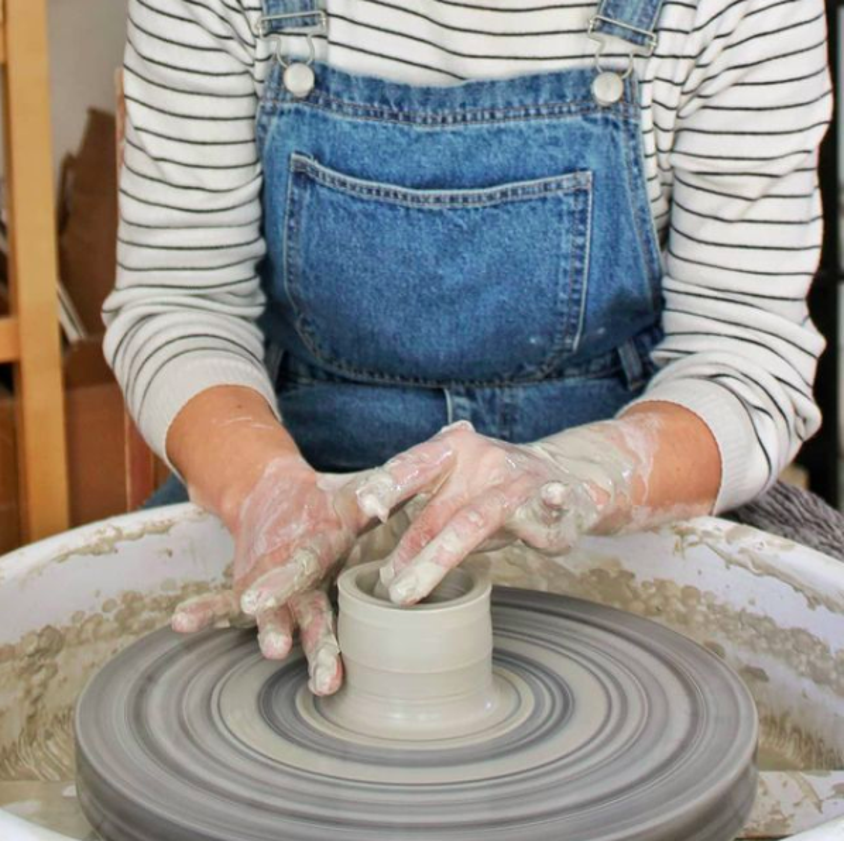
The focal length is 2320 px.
The bib pocket length in m?
Around 0.19 m
The clay cylinder and the bib pocket: which one is nearer to the camera?
The clay cylinder
